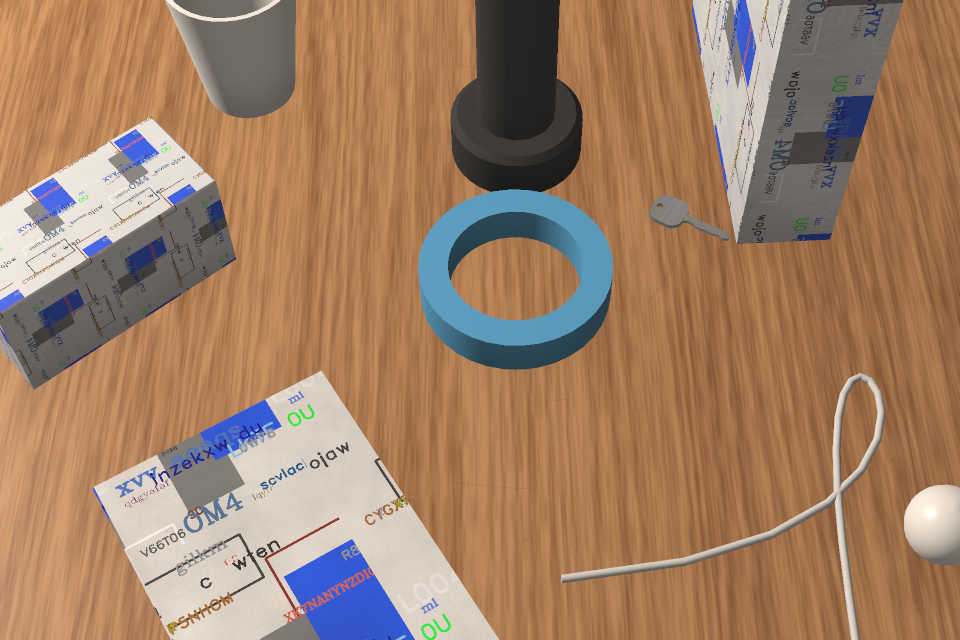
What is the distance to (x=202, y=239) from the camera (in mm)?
792

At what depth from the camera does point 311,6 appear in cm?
94.6

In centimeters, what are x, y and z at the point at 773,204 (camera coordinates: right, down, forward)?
(16.6, -6.5, 79.8)

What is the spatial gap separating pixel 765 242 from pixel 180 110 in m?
0.373

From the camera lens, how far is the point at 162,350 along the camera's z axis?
791 millimetres

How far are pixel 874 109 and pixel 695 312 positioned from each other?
19.8 centimetres

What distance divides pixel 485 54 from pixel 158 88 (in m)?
0.242

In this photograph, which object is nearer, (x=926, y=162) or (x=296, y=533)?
(x=296, y=533)

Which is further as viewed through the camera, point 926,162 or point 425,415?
point 926,162

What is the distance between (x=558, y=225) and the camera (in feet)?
2.652

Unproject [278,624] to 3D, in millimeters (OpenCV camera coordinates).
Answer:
(-98, 148, 686)

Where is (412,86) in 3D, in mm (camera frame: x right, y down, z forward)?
(-43, -149, 903)

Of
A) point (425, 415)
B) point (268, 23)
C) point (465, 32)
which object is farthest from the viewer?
point (465, 32)

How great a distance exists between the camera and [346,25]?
935 mm

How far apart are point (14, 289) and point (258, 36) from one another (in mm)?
210

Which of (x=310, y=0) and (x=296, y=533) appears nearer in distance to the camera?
(x=296, y=533)

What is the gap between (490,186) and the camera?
2.768ft

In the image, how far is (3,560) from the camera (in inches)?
28.34

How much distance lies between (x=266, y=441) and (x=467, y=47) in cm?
31.8

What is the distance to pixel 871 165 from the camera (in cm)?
86.0

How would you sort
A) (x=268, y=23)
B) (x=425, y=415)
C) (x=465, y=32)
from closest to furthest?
1. (x=425, y=415)
2. (x=268, y=23)
3. (x=465, y=32)

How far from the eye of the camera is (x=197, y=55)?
33.30 inches

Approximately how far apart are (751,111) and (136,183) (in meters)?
0.336
